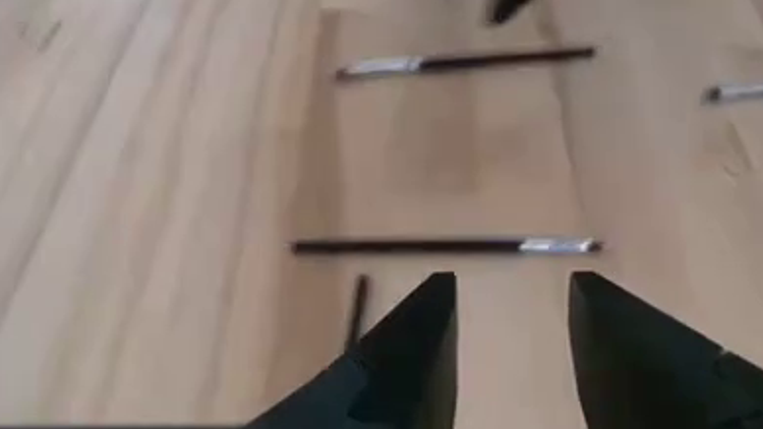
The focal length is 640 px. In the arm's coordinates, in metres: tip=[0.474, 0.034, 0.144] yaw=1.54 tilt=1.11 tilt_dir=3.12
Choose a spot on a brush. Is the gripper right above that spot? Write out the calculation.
Brush: pixel (449, 246)
Where the gripper would land: below the picture
Offset right in the picture ≈ -0.019 m
Offset up in the picture ≈ 0.121 m
Picture right, in the arm's axes = (cos(yaw), sin(yaw)) = (cos(1.54), sin(1.54)) = (0.031, 1.000)
Picture up, in the arm's axes = (-sin(yaw), cos(yaw)) = (-1.000, 0.031)
Move = offset right × picture right + offset up × picture up = -0.019 × (0.031, 1.000) + 0.121 × (-1.000, 0.031) = (-0.122, -0.015) m
New position = tip + move = (0.474, 0.034) + (-0.122, -0.015) = (0.352, 0.019) m
Distance to move = √((-0.122)² + (-0.015)²) = 0.123 m
Lined up (within 0.02 m)? 0.123 ≥ 0.02, so no
